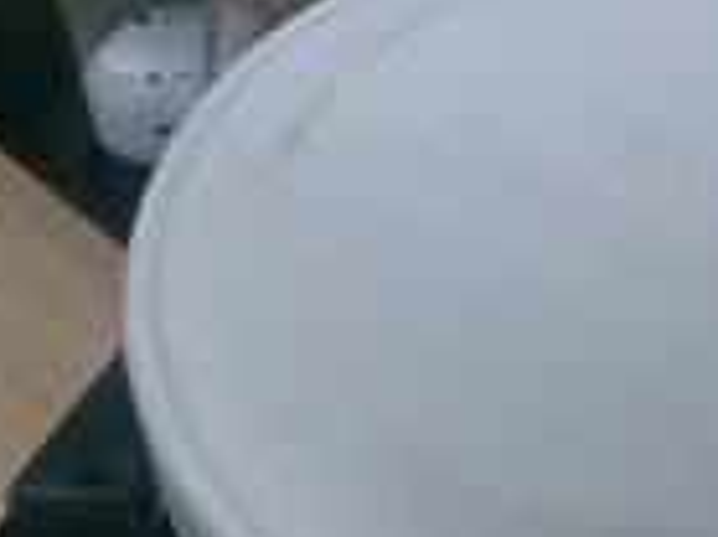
The estimated depth of point (2, 116) from the camera is 15.8 in.
In camera coordinates, point (198, 482) has a depth of 2.6 in.
Point (271, 85) and point (2, 116) are 13.4 in apart.
